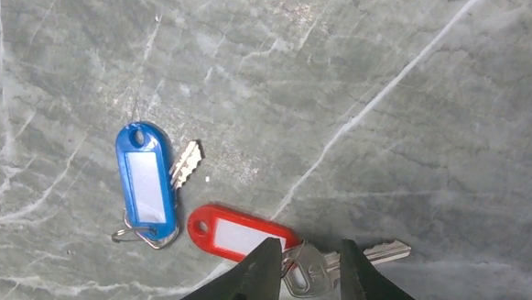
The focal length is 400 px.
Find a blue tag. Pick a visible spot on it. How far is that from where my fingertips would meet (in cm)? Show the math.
Where the fingertips would meet: at (307, 245), depth ≈ 14.9 cm
Blue tag: at (142, 141), depth ≈ 15.7 cm
Ahead = object depth − fingertip depth = 15.7 − 14.9 = 0.8 cm
Right of the fingertips ≈ -6.6 cm
Down from the fingertips ≈ -4.0 cm
Straight-line distance = √(ahead² + right² + down²) = √(0.8² + (-6.6)² + (-4.0)²) = 7.8 cm
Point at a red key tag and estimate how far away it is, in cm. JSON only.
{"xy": [225, 231], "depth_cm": 16.2}
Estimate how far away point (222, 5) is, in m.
0.14
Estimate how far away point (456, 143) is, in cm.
13.4
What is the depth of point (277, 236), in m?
0.16
